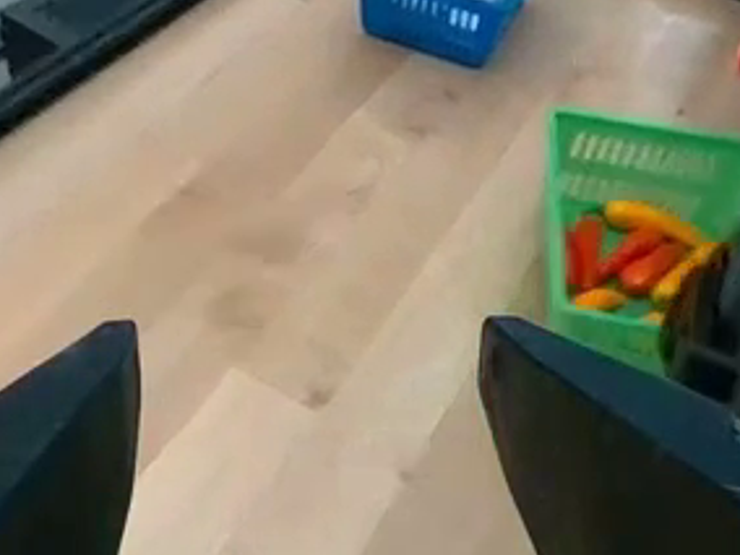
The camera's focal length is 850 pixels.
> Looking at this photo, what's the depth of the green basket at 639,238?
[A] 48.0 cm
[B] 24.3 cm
[A]
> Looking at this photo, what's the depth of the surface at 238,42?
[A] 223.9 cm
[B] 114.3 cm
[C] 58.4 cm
[C]
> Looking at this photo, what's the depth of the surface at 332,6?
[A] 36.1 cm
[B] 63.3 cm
[B]
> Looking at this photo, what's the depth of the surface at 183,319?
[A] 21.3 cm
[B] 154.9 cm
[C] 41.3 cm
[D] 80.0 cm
[C]
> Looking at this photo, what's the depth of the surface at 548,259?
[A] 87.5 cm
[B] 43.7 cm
[B]
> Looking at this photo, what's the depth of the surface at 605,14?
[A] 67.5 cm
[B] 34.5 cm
[A]
